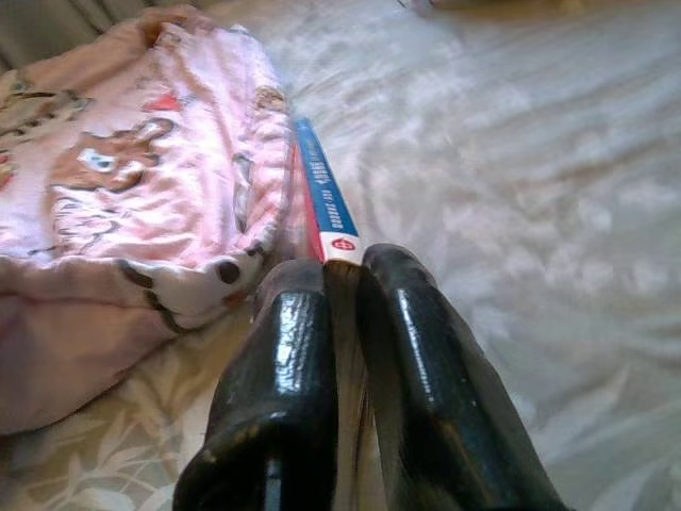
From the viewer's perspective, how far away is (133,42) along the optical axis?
94.3cm

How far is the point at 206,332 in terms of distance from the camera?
34.4 centimetres

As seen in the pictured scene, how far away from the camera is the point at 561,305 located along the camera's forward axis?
27.9 centimetres

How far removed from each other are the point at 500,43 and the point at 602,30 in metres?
0.120

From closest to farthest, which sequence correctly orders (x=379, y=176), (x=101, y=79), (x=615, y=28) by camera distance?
(x=379, y=176) < (x=615, y=28) < (x=101, y=79)

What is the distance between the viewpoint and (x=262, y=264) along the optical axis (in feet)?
1.172

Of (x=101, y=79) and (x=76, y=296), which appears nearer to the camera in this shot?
(x=76, y=296)

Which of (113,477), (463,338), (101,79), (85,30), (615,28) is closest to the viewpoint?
(463,338)

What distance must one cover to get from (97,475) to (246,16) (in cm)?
106.0

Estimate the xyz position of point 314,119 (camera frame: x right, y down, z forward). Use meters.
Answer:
(-0.027, -0.175, 0.567)

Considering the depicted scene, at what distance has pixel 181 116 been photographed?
65.3 cm

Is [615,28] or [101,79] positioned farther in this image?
[101,79]

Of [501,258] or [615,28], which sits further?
[615,28]

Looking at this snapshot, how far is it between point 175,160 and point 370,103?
264 millimetres

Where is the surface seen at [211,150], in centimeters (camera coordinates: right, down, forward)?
(-15.7, -12.8, 54.2)

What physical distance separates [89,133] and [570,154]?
0.695 meters

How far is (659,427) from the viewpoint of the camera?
0.217 metres

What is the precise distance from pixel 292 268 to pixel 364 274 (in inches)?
0.65

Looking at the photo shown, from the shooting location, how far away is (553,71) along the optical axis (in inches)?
19.21

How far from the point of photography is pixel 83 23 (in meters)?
1.206

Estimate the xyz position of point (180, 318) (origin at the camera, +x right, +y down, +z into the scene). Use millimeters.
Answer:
(-118, 51, 327)

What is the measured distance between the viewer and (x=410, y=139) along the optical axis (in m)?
0.469

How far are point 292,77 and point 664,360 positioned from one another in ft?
2.042
